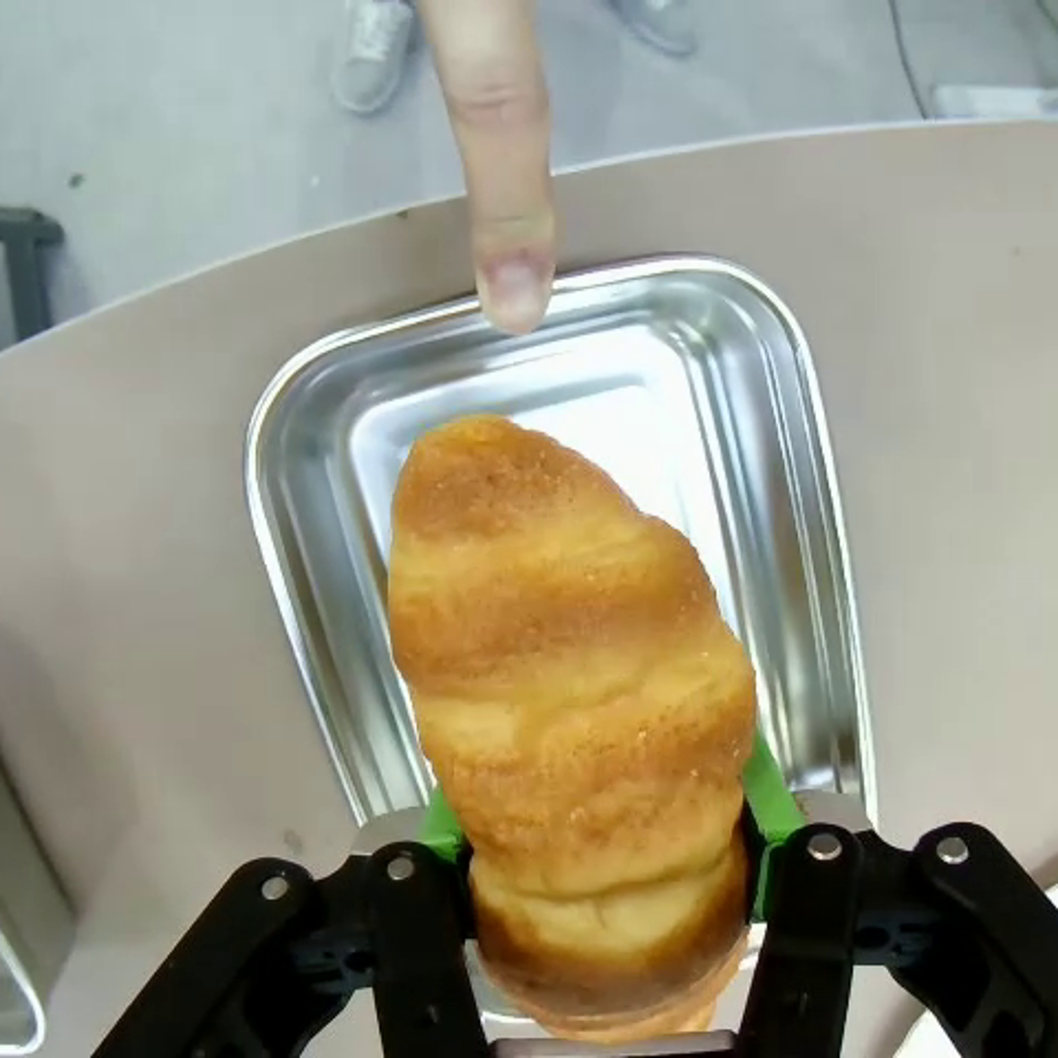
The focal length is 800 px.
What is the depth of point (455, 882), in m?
0.108
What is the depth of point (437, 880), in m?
0.102
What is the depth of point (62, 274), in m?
1.019
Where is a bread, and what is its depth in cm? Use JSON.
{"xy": [580, 677], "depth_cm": 10.3}
